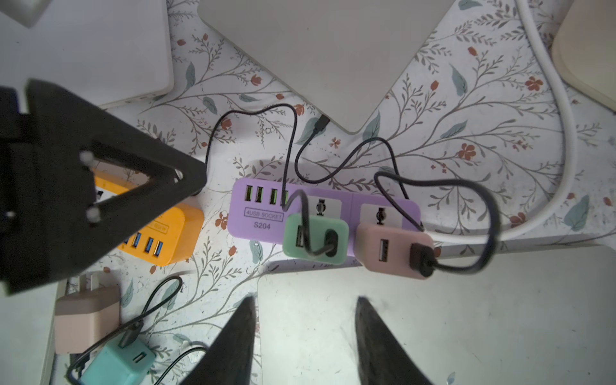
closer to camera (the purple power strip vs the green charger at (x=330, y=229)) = green charger
